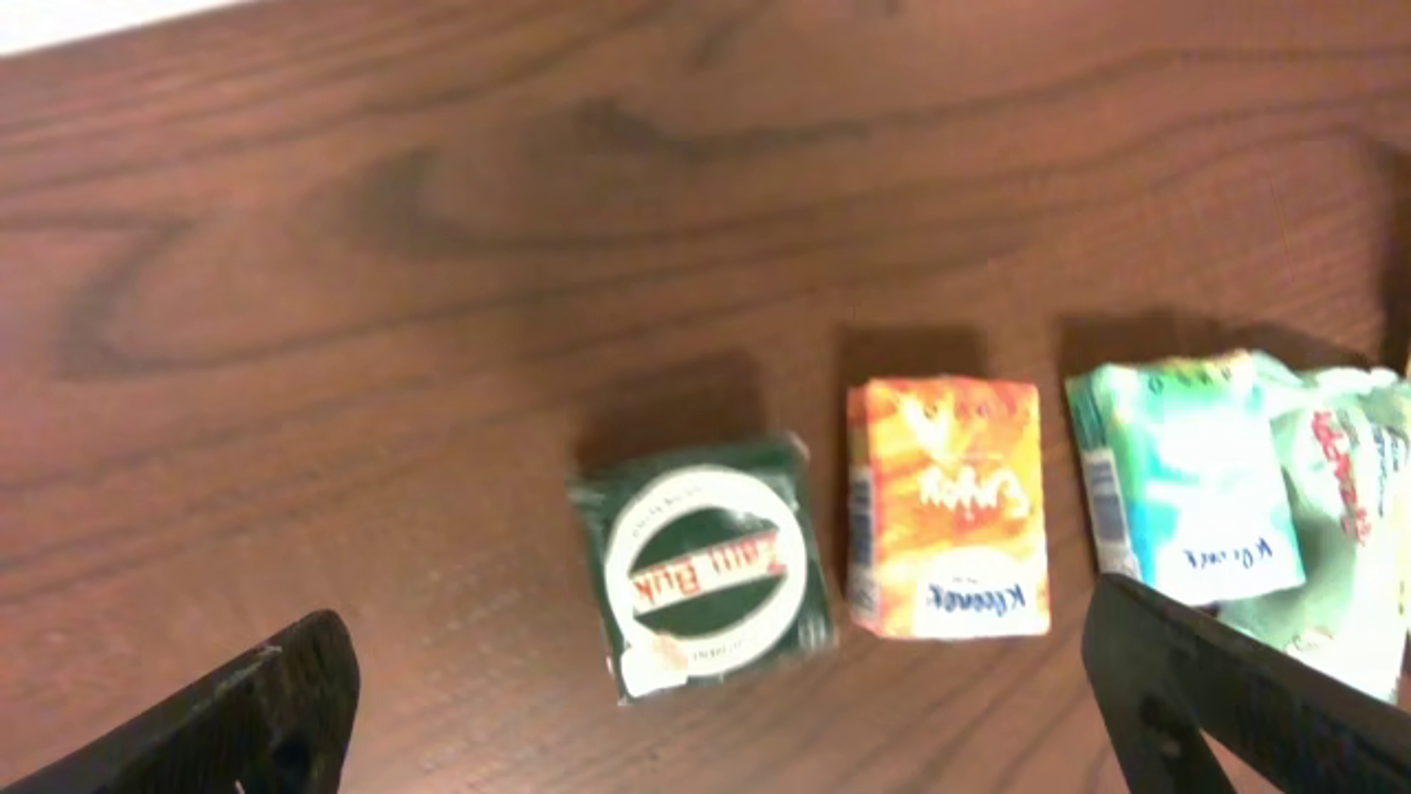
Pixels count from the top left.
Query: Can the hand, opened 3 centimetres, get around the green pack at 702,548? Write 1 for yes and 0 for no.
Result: 0
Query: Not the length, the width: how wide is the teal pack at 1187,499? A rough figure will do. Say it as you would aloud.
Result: Six centimetres.
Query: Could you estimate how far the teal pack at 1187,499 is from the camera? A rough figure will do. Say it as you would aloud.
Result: Twenty-two centimetres.
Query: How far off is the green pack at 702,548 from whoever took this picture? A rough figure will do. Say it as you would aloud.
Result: Twenty centimetres.
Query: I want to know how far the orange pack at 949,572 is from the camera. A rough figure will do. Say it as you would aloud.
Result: Twenty-two centimetres.
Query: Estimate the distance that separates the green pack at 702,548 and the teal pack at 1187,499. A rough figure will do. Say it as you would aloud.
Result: Sixteen centimetres.
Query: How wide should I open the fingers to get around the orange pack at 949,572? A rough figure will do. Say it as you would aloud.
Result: Six centimetres.
